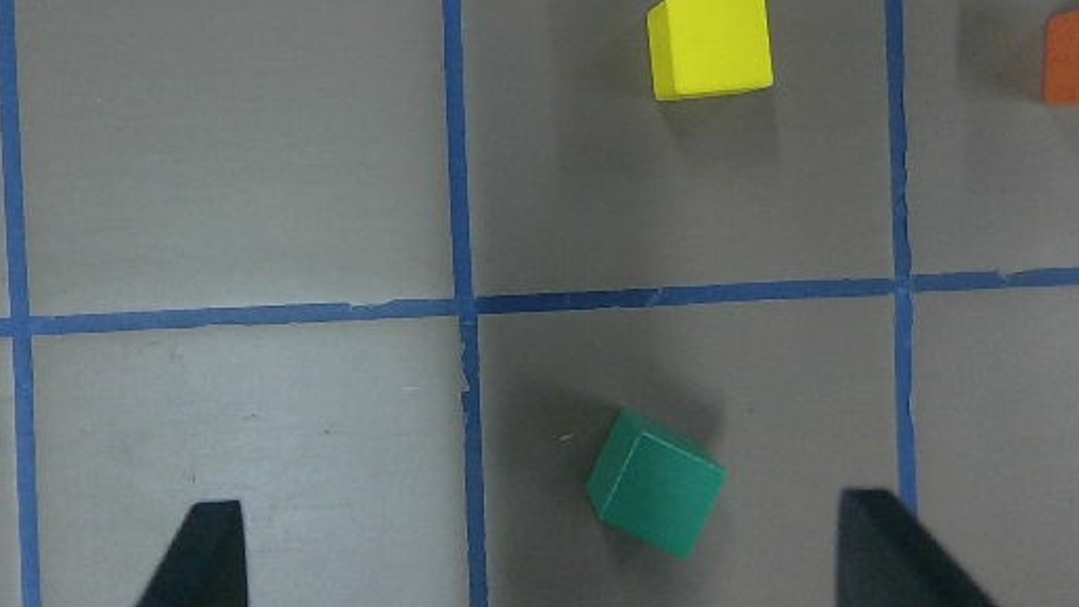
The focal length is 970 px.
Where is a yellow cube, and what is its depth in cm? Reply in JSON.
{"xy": [709, 40], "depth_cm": 48.2}
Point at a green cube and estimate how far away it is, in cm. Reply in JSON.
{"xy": [656, 486], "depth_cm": 48.0}
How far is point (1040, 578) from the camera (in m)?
0.54
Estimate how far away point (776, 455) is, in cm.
53.4
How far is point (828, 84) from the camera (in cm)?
53.5
